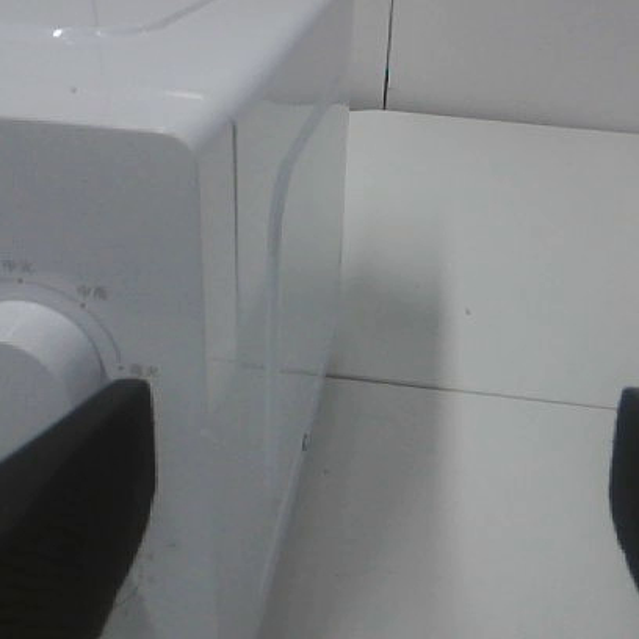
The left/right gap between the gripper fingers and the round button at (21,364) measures 0.088 meters to the left.
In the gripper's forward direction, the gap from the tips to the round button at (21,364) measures 0.068 meters.
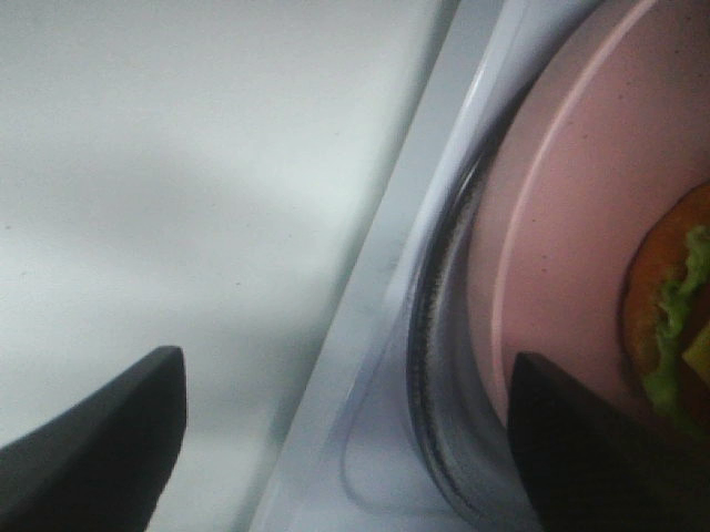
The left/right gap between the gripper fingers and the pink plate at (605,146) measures 0.086 meters to the right.
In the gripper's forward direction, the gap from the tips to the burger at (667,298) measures 0.071 meters.
